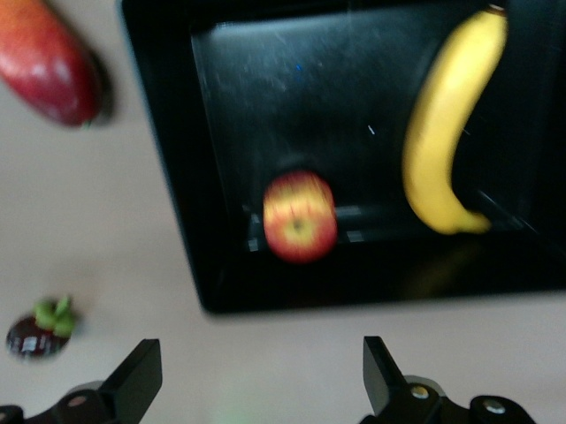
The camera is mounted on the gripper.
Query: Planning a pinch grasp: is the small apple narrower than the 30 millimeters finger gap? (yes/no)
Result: No.
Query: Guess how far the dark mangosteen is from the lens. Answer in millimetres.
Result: 381
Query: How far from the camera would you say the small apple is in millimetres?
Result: 284
